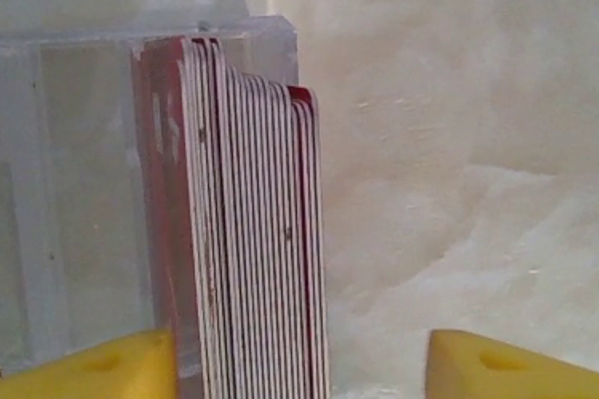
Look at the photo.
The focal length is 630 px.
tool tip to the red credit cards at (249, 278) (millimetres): 14
